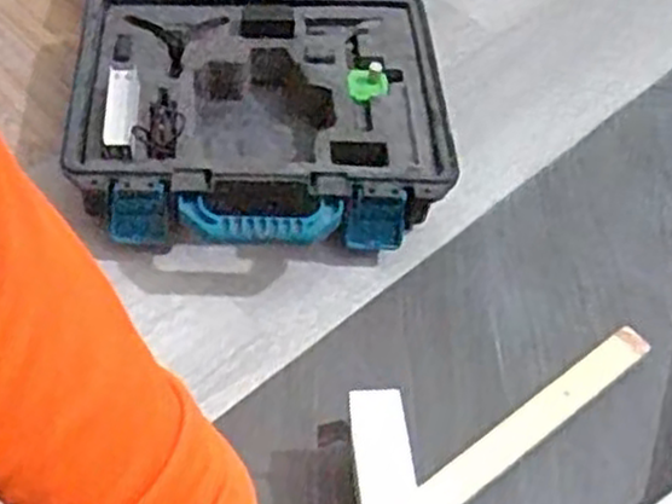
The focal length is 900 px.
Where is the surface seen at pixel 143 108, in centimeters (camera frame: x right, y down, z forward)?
(-17.0, -12.7, 77.7)

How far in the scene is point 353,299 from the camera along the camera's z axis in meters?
0.773

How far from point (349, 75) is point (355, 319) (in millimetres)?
231

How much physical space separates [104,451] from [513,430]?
1.486 feet

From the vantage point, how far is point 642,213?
84.2 centimetres

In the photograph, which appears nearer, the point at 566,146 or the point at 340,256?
the point at 340,256

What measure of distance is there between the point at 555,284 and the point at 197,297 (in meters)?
0.304

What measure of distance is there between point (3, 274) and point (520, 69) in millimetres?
751

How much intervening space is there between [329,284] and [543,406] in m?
0.194

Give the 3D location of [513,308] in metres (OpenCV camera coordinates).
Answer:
(0.145, 0.046, 0.780)

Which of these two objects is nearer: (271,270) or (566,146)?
(271,270)

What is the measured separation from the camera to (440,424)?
0.696 m

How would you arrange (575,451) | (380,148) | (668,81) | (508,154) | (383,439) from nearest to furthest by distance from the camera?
(383,439)
(575,451)
(380,148)
(508,154)
(668,81)

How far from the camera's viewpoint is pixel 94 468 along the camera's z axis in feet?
1.006

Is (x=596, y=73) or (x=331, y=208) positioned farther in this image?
(x=596, y=73)

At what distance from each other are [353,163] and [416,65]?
0.128m

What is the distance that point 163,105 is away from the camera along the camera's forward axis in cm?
77.3

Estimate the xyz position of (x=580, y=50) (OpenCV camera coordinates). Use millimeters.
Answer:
(256, -214, 971)

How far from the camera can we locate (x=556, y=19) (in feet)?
3.308

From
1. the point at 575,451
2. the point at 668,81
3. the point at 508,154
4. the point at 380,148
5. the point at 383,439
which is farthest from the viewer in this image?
the point at 668,81

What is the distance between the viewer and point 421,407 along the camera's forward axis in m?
0.702

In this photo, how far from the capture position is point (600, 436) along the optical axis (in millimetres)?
723

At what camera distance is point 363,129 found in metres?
0.794
